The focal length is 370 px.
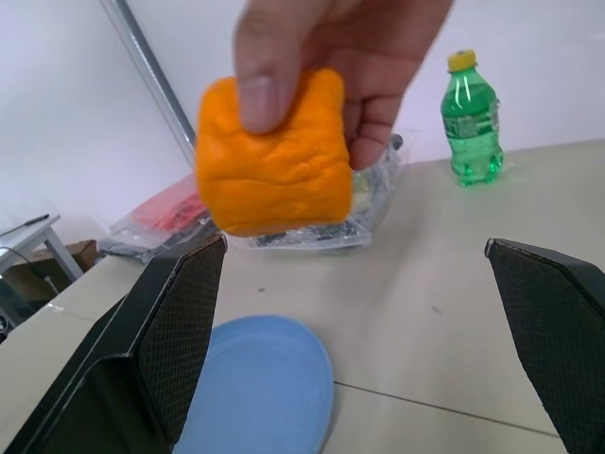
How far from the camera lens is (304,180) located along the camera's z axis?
0.424ft

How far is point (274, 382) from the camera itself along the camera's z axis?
33.1cm

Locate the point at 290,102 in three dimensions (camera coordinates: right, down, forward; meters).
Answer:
(-0.002, -0.042, 0.125)

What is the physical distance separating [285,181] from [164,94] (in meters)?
0.911

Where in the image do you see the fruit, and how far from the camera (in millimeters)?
[272, 155], 126 millimeters

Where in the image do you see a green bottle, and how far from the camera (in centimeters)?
(471, 119), 46.7 centimeters

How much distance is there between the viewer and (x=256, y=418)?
1.011ft

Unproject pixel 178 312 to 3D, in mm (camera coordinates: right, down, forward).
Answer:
(-23, 16, 71)

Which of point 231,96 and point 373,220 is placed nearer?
point 231,96

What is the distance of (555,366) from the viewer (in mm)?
75

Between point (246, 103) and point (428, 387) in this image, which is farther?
point (428, 387)

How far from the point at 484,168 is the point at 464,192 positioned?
40 millimetres

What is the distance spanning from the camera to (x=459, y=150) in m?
0.490

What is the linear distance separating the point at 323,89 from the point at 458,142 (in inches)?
16.23

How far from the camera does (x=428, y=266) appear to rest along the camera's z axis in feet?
1.298

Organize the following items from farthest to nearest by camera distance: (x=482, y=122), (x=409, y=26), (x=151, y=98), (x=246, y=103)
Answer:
(x=151, y=98)
(x=482, y=122)
(x=409, y=26)
(x=246, y=103)

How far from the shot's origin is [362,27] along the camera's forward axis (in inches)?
6.31

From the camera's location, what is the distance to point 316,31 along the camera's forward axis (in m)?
0.162

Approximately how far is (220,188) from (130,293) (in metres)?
0.068
